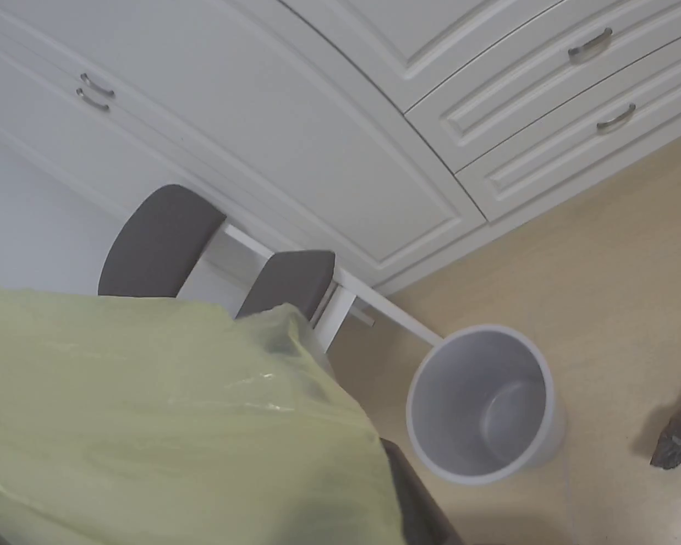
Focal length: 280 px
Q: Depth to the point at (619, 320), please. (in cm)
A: 39.7 cm.
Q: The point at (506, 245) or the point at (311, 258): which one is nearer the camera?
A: The point at (311, 258).
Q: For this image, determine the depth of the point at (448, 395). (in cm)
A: 46.4 cm.
